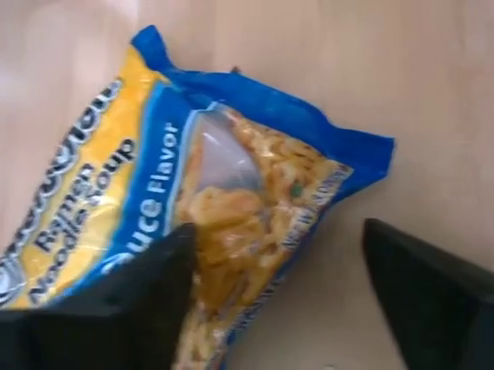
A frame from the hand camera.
If the gripper were to line up with the blue-and-yellow noodle packet, would it shift left or right? Answer in a sentence. With respect to the fingers, the blue-and-yellow noodle packet is located on the left.
